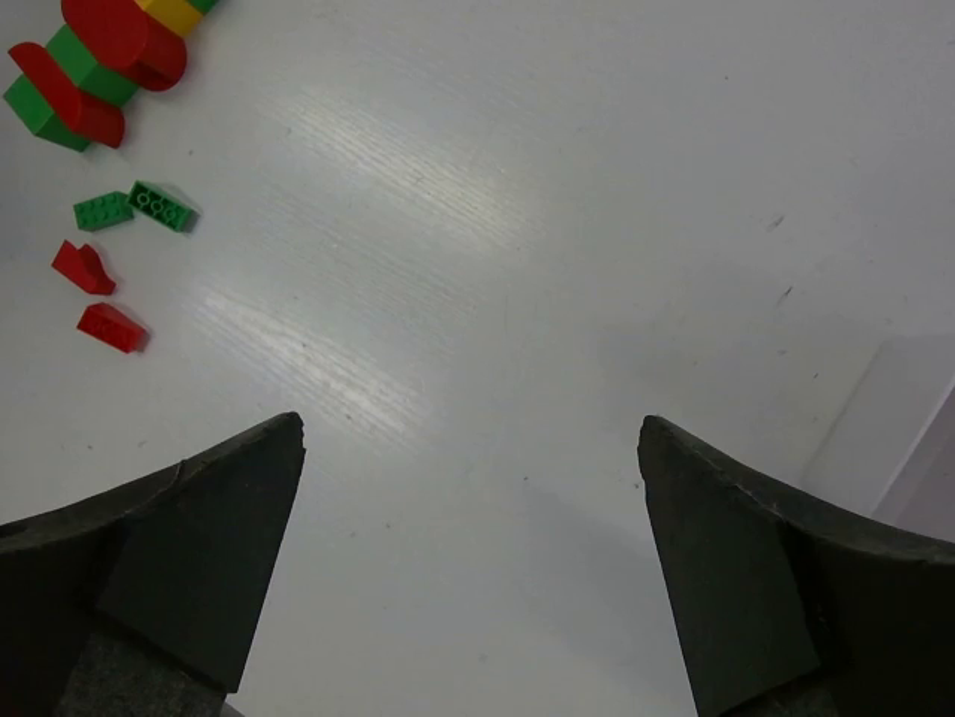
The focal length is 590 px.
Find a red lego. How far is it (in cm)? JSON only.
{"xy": [105, 321], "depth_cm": 34.5}
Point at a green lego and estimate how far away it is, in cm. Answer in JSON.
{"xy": [108, 209], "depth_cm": 34.8}
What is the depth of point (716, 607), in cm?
9.8
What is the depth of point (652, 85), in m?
0.301
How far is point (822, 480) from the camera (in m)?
0.281
